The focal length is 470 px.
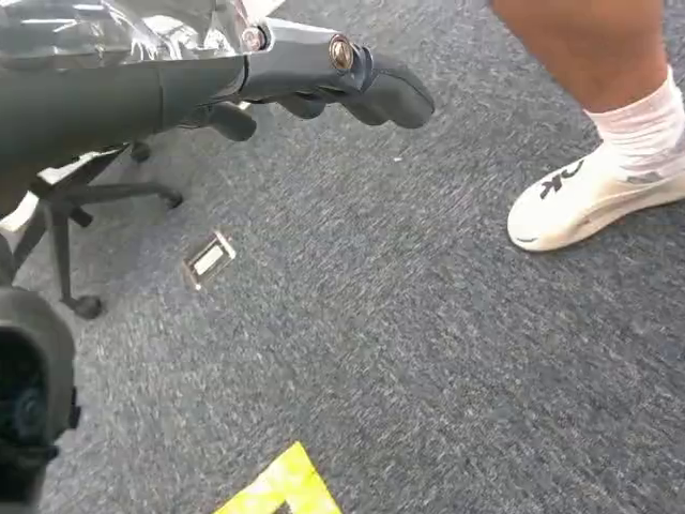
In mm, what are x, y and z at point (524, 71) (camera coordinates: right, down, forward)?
(349, -357, 917)

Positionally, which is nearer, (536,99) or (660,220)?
(660,220)

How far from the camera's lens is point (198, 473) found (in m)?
0.752

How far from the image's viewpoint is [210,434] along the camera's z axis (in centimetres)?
78.3

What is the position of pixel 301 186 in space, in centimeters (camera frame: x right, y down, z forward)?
(-9.2, -15.4, 102.2)

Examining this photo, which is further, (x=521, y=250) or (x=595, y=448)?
(x=521, y=250)

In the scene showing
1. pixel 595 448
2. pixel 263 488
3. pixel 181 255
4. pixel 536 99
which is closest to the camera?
pixel 595 448

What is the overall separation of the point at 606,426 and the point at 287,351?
0.475m

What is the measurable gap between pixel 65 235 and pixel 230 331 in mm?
588

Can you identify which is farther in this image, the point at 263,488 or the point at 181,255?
the point at 181,255

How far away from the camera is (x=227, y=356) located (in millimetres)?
858

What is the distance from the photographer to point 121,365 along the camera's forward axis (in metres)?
0.973

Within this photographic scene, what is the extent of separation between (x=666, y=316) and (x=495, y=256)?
0.745ft

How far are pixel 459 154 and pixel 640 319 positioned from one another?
412 millimetres

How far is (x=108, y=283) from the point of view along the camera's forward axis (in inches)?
45.59

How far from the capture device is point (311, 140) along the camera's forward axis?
1089mm

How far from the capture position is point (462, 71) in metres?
0.992

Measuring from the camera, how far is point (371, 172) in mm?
946

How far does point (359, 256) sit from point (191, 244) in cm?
45.9

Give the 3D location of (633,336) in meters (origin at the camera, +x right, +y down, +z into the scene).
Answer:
(0.356, 0.098, 0.593)

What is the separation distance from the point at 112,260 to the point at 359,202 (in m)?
0.714

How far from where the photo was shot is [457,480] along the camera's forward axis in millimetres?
589

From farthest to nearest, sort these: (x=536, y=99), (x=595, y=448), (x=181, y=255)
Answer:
(x=181, y=255)
(x=536, y=99)
(x=595, y=448)
